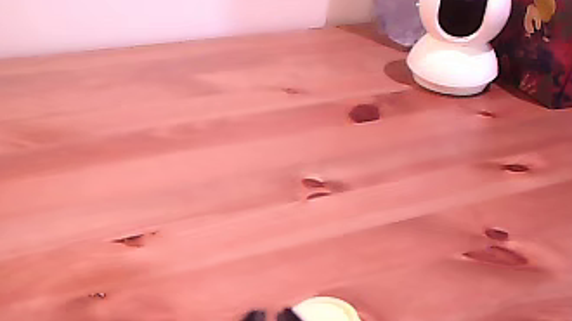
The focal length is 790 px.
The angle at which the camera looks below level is 28 deg.
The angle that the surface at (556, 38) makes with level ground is 89 deg.
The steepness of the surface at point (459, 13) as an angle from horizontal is 80 deg.
